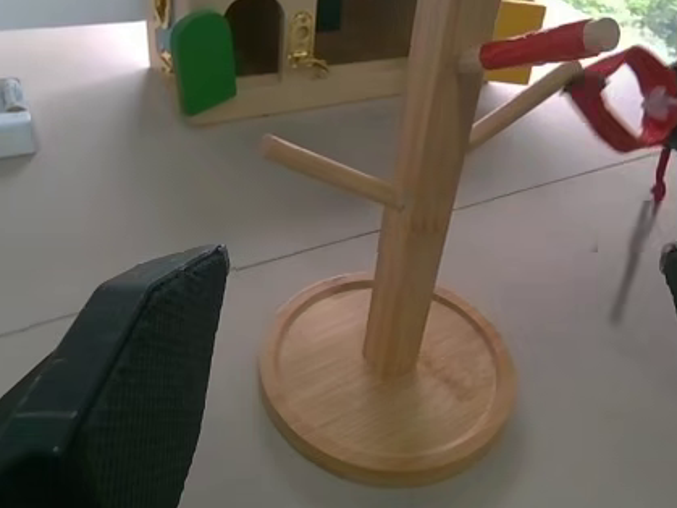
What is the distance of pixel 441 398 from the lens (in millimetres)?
289

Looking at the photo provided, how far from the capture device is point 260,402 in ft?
0.95

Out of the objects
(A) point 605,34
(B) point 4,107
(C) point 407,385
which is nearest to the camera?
(A) point 605,34

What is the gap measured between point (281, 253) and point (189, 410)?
0.960ft

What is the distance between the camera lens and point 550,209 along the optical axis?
1.433ft

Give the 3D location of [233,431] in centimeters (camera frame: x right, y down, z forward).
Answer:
(-4.4, 7.4, 27.5)

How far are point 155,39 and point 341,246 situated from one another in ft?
0.91

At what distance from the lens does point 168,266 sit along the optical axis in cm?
8.7

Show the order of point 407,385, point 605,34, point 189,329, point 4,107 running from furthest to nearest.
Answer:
point 4,107 → point 407,385 → point 605,34 → point 189,329

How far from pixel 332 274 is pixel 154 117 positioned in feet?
0.75

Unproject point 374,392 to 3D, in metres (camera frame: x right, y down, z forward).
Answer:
(0.016, 0.062, 0.289)

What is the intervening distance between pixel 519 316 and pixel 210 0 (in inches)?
12.38

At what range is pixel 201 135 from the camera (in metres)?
0.48

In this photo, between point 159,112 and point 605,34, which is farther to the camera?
point 159,112

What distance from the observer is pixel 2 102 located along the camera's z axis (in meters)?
0.45

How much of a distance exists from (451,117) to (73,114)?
371 millimetres

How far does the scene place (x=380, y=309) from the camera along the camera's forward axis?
289 millimetres

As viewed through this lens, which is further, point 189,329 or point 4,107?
point 4,107

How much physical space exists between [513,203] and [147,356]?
402mm

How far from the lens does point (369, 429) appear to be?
10.74 inches

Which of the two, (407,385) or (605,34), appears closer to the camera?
(605,34)

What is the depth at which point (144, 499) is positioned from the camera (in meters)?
0.07

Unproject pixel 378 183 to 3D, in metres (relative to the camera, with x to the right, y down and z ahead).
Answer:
(0.016, -0.027, 0.245)
